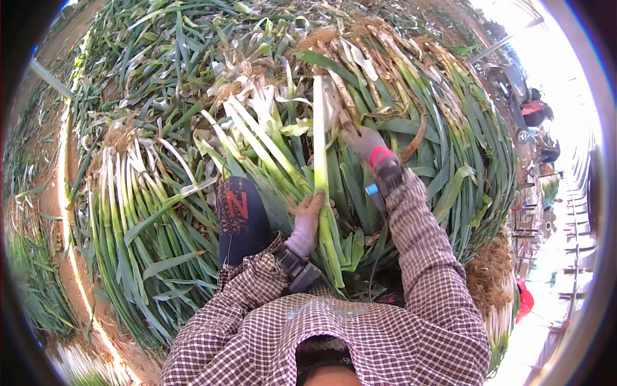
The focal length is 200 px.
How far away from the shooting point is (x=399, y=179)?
1.153 feet

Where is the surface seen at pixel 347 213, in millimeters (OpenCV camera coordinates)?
(140, 57, 587)

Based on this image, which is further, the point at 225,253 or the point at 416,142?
the point at 416,142

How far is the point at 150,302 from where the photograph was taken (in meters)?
0.54

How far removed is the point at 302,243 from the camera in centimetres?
37.8

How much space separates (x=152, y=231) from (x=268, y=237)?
1.757 feet

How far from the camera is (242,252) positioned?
1.163 feet

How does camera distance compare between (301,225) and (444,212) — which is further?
(444,212)

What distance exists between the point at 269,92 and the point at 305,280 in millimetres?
642

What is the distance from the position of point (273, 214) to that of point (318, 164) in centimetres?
20.2

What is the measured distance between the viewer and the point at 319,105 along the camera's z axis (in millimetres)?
495

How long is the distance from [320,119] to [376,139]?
6.19 inches

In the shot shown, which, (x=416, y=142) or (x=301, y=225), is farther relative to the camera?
(x=416, y=142)

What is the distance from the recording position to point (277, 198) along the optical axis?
55.9cm

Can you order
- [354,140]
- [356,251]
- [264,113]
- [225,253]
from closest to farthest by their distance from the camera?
[225,253]
[354,140]
[356,251]
[264,113]

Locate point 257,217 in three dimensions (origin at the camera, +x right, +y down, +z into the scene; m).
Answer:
(-0.088, 0.046, 0.382)

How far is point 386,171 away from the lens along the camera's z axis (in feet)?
1.23

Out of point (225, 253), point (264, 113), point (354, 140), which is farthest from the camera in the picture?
point (264, 113)

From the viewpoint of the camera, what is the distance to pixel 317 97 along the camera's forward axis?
1.663 ft

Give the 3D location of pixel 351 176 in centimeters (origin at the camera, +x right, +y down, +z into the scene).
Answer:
(14.1, -5.1, 54.9)

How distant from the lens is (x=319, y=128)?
1.546ft

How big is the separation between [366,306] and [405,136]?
17.75 inches

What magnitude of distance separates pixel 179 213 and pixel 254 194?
20.69 inches
